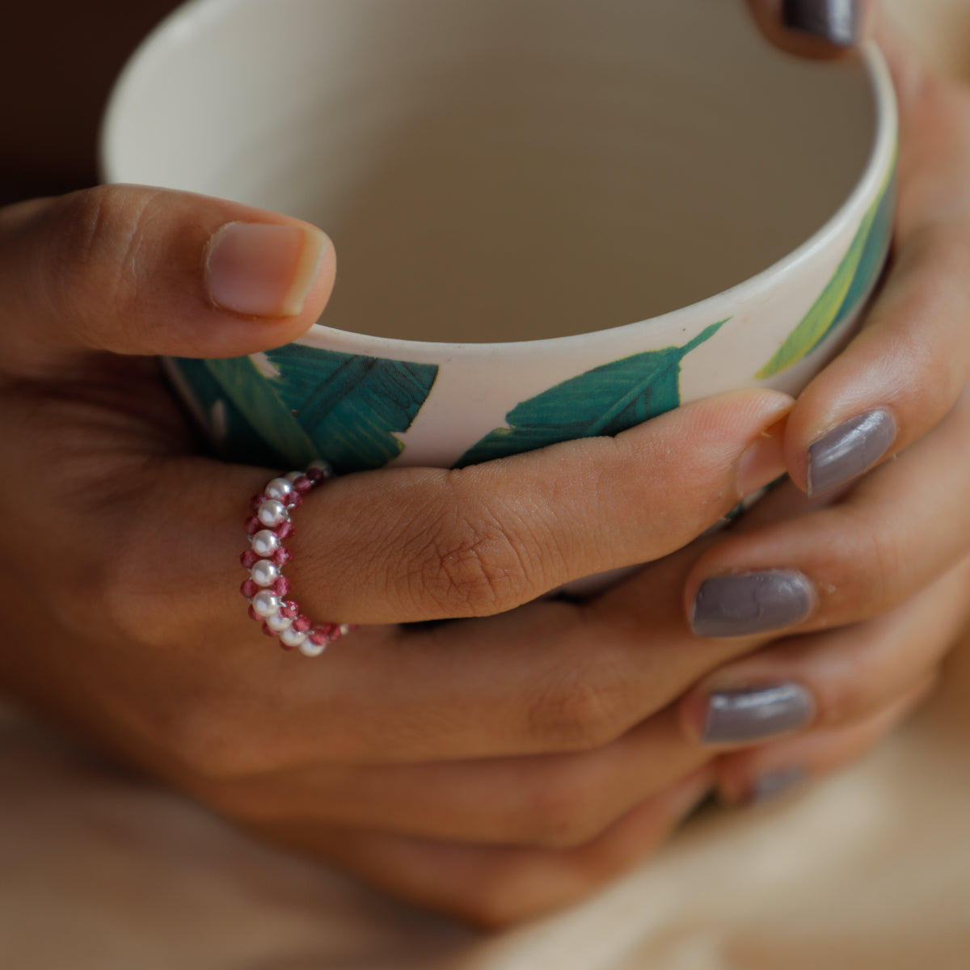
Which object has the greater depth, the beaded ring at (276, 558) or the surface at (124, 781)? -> The surface at (124, 781) is more distant.
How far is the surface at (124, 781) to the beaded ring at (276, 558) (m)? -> Around 0.084 metres.
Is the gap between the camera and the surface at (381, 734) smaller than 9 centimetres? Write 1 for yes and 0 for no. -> 0
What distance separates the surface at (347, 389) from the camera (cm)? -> 17.5 centimetres or so.
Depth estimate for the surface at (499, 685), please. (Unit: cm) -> That's 21.2 centimetres.
